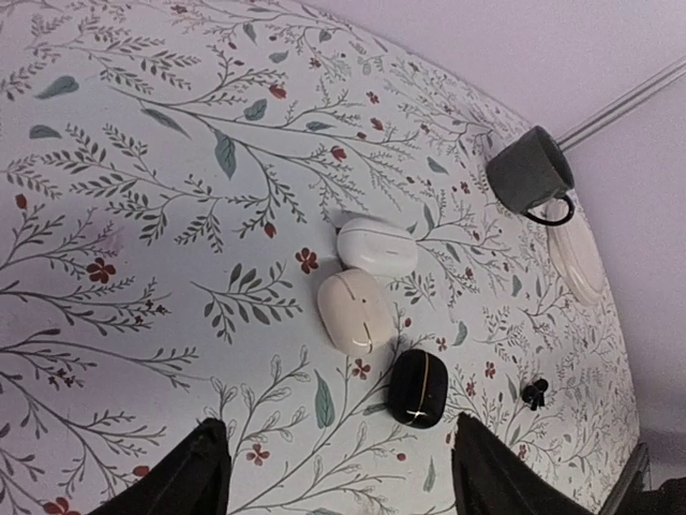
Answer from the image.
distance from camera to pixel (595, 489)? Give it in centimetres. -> 35
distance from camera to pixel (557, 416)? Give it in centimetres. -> 34
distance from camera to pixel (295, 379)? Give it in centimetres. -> 20
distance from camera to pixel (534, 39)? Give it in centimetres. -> 46
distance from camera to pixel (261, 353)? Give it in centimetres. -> 20
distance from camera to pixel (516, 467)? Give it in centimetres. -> 7
